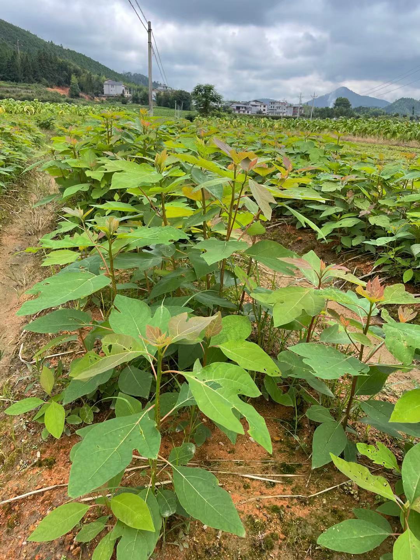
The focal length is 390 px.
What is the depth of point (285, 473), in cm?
97.4
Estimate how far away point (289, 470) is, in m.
0.98
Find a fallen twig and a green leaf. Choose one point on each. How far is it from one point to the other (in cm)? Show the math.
Fallen twig: at (291, 494), depth ≈ 94.5 cm
Green leaf: at (62, 290), depth ≈ 92.6 cm
Gap in the image plane ≈ 73.2 cm
Depth gap = 94.5 - 92.6 = 1.9 cm
Total distance = √(gap in the image plane² + depth gap²) = √(73.2² + 1.9²) = 73.2 cm
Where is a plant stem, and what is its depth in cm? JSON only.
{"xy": [156, 410], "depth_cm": 86.9}
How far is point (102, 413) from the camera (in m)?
1.06
